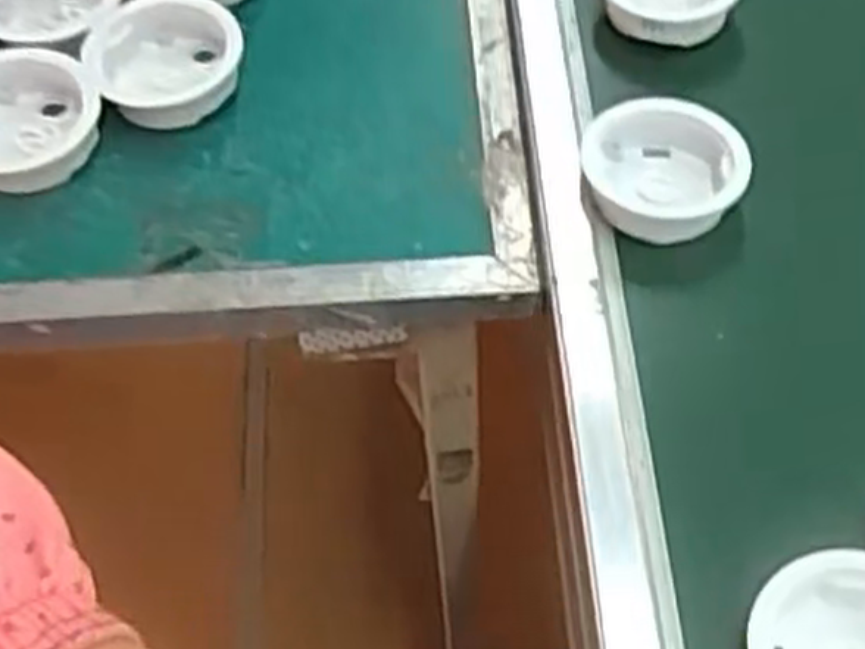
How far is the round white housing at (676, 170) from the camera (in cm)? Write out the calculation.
Edges: (580, 168), (753, 168)
Actual span ≈ 7.7 cm
Span in pixels = 753 - 580 = 173 px
Focal length ≈ 1140 px
Distance from the camera = focal length · actual span / span in pixels = 1140 · 7.7 / 173 = 50.7 cm
